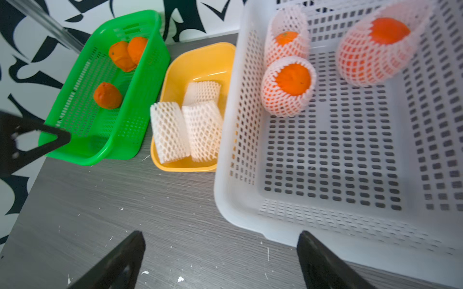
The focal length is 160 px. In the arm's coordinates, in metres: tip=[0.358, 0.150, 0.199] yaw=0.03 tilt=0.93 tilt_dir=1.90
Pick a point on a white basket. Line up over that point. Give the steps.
White basket: at (250, 220)
Where the gripper would land: (252, 231)
Offset right in the image ≈ -0.002 m
Offset up in the image ≈ 0.009 m
Image right, in the arm's axes = (cos(yaw), sin(yaw)) = (cos(0.03), sin(0.03)) = (1.000, 0.030)
Image up, in the arm's axes = (-sin(yaw), cos(yaw)) = (-0.030, 1.000)
Move = offset right · image right + offset up · image up = -0.002 · (1.000, 0.030) + 0.009 · (-0.030, 1.000) = (-0.002, 0.009) m
New position = tip + move = (0.358, 0.150) + (-0.002, 0.009) = (0.356, 0.159) m
Length of the move = √((-0.002)² + 0.009²) = 0.009 m
Lined up already (within 0.02 m)? 0.009 < 0.02, so yes
